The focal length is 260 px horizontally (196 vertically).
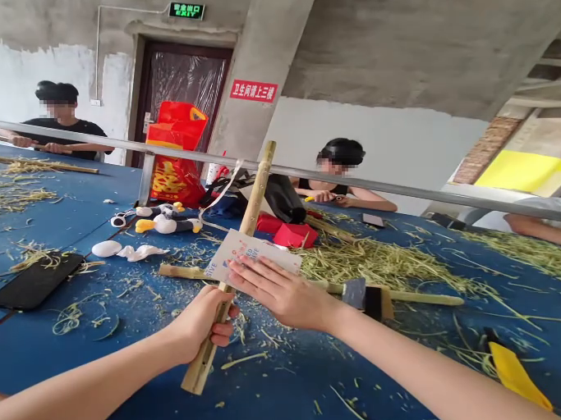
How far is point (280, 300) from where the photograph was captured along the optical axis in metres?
0.390

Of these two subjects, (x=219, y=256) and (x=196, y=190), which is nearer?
(x=219, y=256)

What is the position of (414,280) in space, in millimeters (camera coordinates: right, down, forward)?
(311, 232, 800)

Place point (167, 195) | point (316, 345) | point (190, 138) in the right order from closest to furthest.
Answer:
point (316, 345), point (190, 138), point (167, 195)

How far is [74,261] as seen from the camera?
41.0cm

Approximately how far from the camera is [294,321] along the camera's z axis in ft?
1.272

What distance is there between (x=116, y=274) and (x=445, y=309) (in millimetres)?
698

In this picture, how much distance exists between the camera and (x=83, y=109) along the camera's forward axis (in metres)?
2.375

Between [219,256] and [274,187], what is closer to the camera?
[219,256]

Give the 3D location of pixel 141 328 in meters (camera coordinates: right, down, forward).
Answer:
(-0.199, 0.234, 0.351)

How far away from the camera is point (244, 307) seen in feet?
1.546

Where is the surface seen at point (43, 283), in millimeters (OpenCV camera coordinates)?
(-384, 167, 342)

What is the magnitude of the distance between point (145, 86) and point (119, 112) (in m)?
0.462

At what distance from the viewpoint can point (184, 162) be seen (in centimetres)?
70.8

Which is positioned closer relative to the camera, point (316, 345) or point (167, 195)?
point (316, 345)

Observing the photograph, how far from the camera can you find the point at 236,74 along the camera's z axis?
7.365 feet

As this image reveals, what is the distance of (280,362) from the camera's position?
0.391 m

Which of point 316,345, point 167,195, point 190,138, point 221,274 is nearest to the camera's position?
point 221,274

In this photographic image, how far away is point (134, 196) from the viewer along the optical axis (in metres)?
0.816

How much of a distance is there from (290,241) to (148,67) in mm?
3025

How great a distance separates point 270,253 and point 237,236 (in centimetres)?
6.6

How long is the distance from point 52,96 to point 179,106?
1.059 meters

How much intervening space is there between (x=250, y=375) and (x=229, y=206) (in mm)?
606
